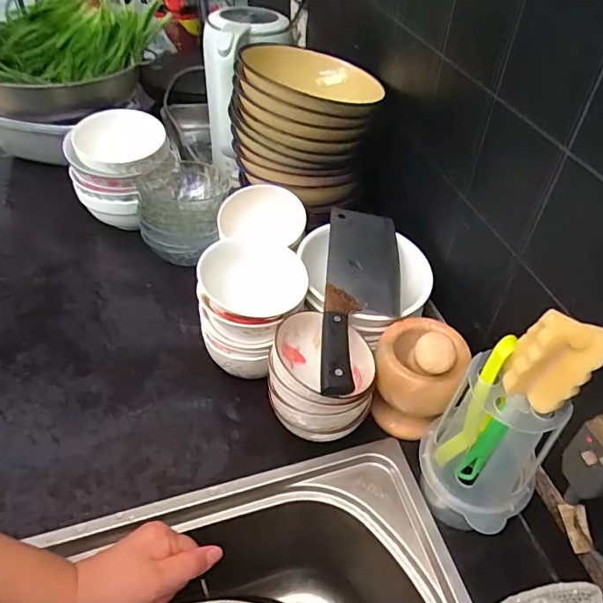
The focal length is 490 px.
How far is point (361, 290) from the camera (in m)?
0.543
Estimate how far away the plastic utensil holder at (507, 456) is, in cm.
44.0
